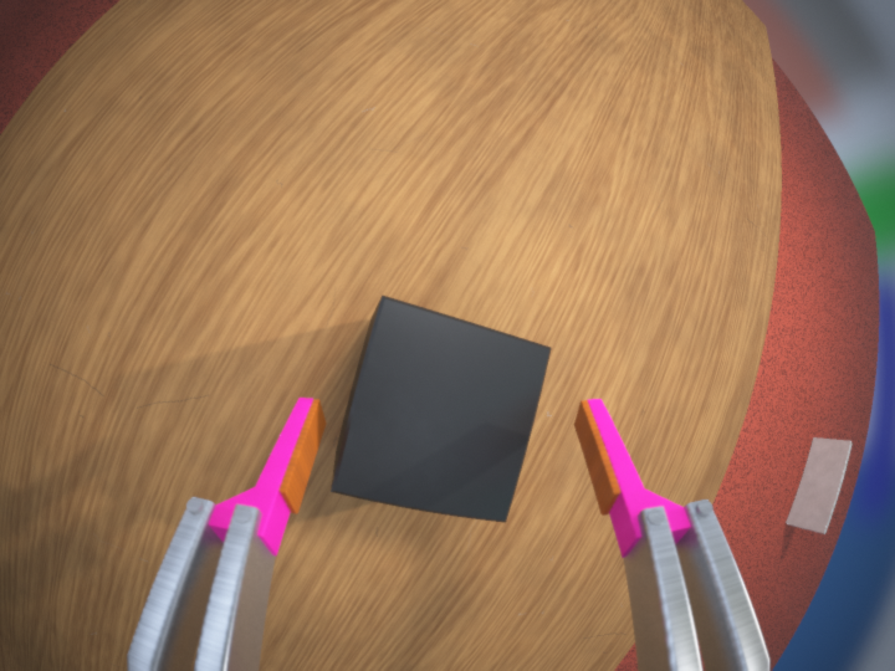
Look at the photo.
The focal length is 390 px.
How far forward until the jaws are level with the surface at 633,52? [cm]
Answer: The surface at 633,52 is 25.3 centimeters ahead.
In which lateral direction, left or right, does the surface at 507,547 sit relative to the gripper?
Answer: Right for the surface at 507,547.
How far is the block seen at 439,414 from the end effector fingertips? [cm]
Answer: The fingertips are 0.4 centimeters from the block seen at 439,414.
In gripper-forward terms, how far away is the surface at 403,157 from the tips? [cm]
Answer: 11.9 centimeters in the pointing direction.
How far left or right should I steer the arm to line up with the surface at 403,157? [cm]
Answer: About 2.5 centimeters to the left, I think.
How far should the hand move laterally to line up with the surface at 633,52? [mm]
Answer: Probably 159 millimeters to the right.
